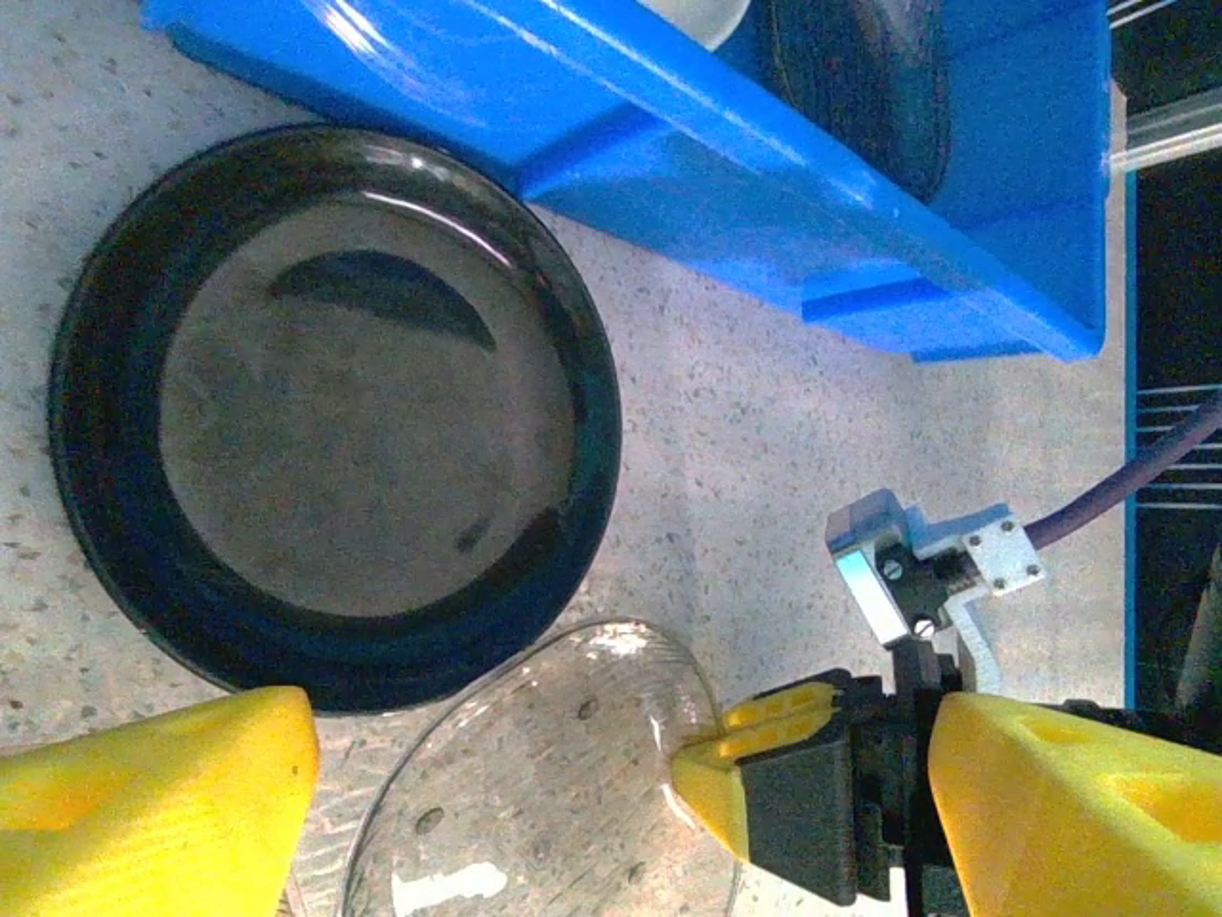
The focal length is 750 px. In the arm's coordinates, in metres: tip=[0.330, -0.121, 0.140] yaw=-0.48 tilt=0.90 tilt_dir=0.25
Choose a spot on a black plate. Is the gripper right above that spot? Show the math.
Black plate: at (337, 413)
Going straight down, the gripper lands at: (294, 625)
Gap right in the picture ≈ 0.011 m
Gap up in the picture ≈ 0.053 m
Picture right, in the arm's axes = (cos(yaw), sin(yaw)) = (cos(-0.48), sin(-0.48)) = (0.887, -0.462)
Picture up, in the arm's axes = (-sin(yaw), cos(yaw)) = (0.462, 0.887)
Move = gap right × picture right + gap up × picture up = 0.011 × (0.887, -0.462) + 0.053 × (0.462, 0.887) = (0.034, 0.042) m
Target = tip + move = (0.330, -0.121) + (0.034, 0.042) = (0.364, -0.079) m
Length of the move = √(0.034² + 0.042²) = 0.054 m
Lined up (within 0.02 m)? 0.054 ≥ 0.02, so no
